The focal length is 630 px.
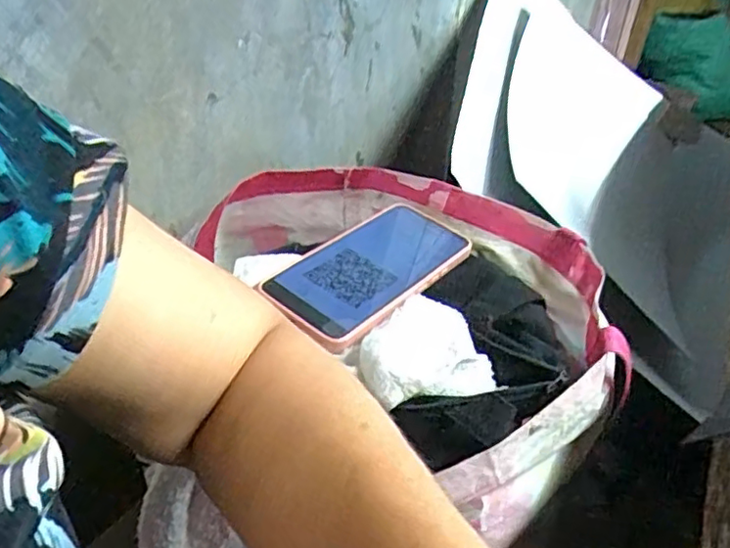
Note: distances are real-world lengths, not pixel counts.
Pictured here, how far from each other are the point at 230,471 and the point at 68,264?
0.11 meters

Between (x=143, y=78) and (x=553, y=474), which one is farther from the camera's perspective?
(x=143, y=78)

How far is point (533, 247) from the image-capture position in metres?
0.53

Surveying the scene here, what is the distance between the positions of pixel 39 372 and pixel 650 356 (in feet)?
2.67

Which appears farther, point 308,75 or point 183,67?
point 308,75

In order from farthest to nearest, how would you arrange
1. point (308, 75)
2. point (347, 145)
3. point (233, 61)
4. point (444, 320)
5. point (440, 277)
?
point (347, 145), point (308, 75), point (233, 61), point (440, 277), point (444, 320)

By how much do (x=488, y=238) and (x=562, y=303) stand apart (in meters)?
0.08

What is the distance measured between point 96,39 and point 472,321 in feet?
1.16

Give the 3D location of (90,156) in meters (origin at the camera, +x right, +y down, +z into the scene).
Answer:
(-0.096, -0.041, 0.221)

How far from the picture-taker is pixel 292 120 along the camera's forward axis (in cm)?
74.4

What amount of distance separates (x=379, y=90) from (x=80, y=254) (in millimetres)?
731

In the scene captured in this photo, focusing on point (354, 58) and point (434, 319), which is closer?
point (434, 319)

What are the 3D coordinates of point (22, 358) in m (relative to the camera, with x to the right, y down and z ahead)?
(-0.114, 0.028, 0.211)

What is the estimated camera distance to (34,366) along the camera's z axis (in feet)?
0.71

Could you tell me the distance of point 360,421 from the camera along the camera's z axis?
235mm

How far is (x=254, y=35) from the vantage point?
64.1 centimetres

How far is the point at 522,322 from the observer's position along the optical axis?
1.407 feet

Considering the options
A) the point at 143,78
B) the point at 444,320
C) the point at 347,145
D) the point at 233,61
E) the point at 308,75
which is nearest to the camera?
the point at 444,320

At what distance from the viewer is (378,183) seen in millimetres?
558

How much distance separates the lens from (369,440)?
226mm

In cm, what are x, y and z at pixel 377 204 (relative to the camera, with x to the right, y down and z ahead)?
(1.1, -6.3, 57.4)

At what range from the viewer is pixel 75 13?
1.523ft

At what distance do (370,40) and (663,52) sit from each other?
2.06 m
